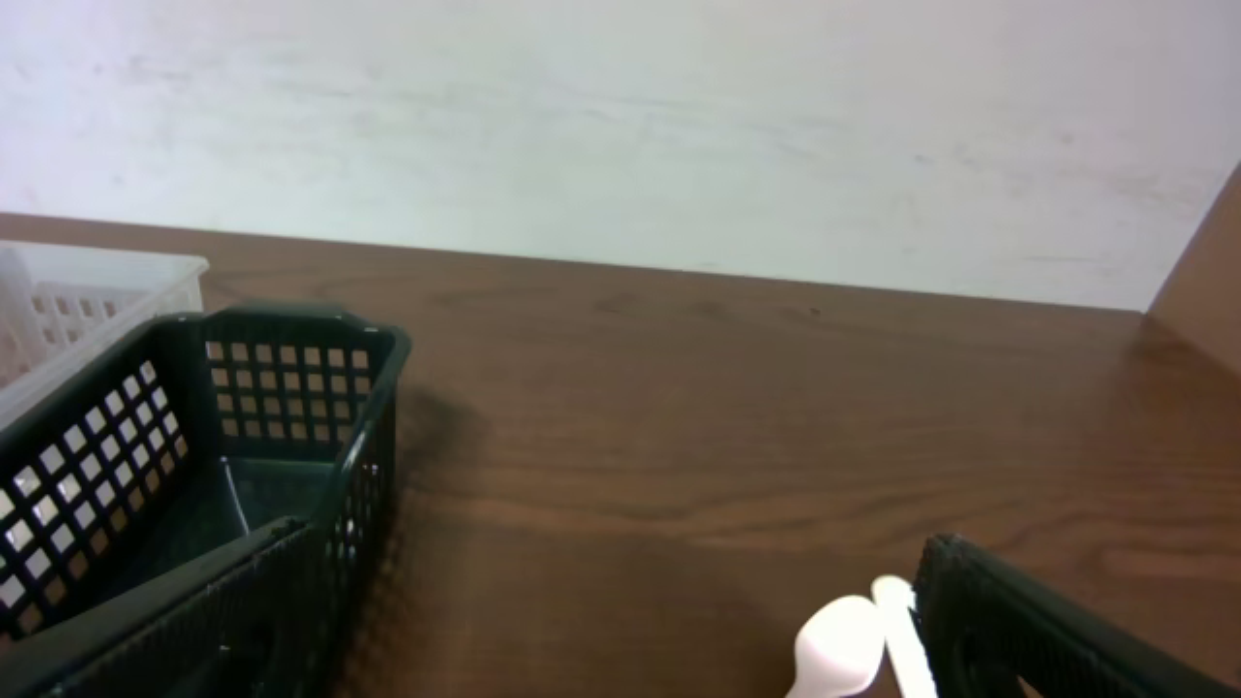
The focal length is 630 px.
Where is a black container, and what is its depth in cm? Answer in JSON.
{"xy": [196, 468], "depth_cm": 32.5}
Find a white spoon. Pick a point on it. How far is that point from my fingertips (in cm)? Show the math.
Where the fingertips would meet: pixel (613, 577), depth ≈ 9.5 cm
White spoon: pixel (838, 648), depth ≈ 27.1 cm
Ahead = object depth - fingertip depth = 27.1 - 9.5 = 17.6 cm
Right of the fingertips ≈ 9.7 cm
Down from the fingertips ≈ 9.6 cm
Total distance = sqrt(ahead^2 + right^2 + down^2) = sqrt(17.6^2 + 9.7^2 + 9.6^2) = 22.3 cm
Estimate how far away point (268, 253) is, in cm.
57.9
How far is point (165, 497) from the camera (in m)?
0.302
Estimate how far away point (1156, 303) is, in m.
0.622
